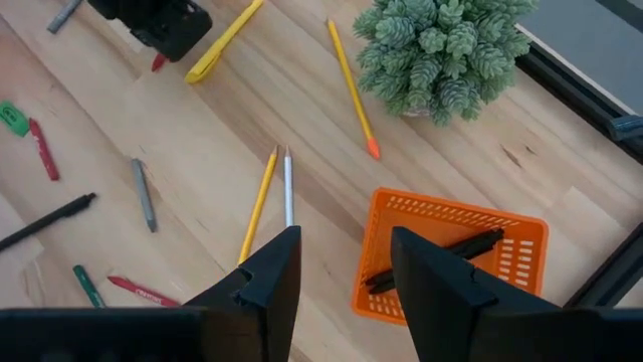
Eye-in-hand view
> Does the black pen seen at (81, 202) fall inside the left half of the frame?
yes
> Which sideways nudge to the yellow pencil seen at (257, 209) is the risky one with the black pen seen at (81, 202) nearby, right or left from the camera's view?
left
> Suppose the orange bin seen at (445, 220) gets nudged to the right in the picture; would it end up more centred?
no
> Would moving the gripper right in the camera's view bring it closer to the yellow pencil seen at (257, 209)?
no
